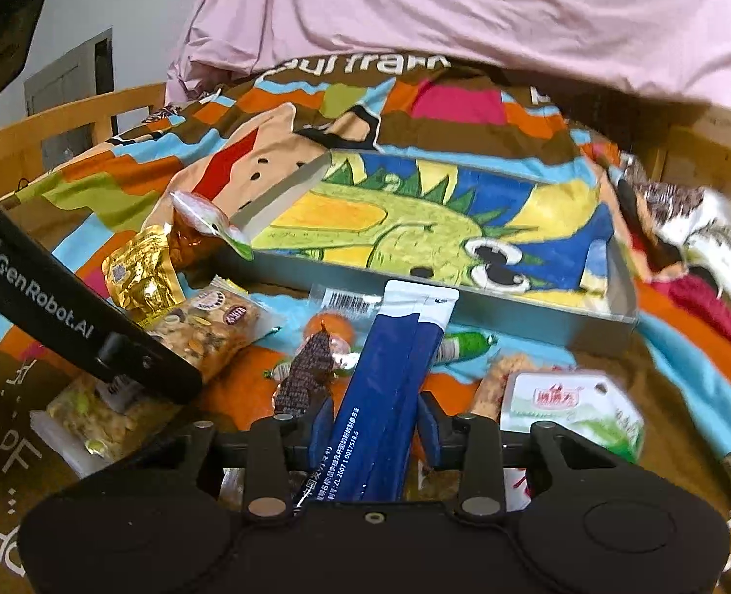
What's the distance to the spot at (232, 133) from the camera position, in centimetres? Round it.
49
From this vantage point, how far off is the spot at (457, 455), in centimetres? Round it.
9
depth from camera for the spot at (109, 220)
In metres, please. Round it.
0.34
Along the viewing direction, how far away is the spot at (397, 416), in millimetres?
134
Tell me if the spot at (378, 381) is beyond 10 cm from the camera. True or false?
True.
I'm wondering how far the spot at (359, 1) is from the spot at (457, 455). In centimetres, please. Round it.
86
